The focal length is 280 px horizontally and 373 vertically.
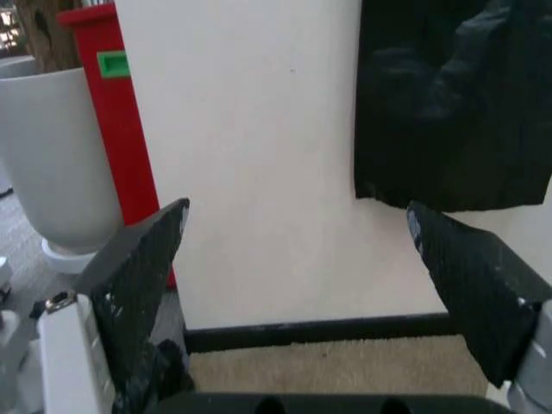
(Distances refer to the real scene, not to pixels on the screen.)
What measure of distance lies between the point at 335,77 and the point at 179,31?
0.26m

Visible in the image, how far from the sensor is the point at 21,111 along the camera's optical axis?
65.2 cm

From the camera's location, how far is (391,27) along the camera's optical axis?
412 mm

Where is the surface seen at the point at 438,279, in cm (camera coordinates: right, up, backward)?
(6.0, -1.9, -10.1)

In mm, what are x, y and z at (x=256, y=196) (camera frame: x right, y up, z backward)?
(-34, 19, -558)

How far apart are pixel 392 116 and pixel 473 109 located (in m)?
0.12

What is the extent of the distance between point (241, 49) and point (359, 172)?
0.854 ft

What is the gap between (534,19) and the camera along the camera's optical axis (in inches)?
15.30

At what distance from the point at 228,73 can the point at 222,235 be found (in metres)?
0.25

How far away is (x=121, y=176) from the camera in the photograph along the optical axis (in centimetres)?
68.4

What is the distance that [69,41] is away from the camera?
0.75 m

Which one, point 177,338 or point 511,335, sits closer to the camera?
point 511,335

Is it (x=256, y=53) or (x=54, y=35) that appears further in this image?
(x=54, y=35)

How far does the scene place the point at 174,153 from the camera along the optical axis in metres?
0.53

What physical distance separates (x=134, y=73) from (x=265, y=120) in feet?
0.75

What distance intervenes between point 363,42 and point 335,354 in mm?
520

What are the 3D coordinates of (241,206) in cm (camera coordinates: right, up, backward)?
(-6.4, 0.4, -56.7)

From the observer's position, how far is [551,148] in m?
0.46

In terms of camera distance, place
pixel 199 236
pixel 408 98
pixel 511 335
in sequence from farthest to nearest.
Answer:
pixel 199 236 → pixel 408 98 → pixel 511 335

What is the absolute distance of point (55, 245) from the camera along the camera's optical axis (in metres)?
0.84

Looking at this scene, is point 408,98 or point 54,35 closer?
point 408,98

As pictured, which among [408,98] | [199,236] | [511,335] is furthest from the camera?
[199,236]

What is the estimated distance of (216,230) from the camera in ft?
1.93
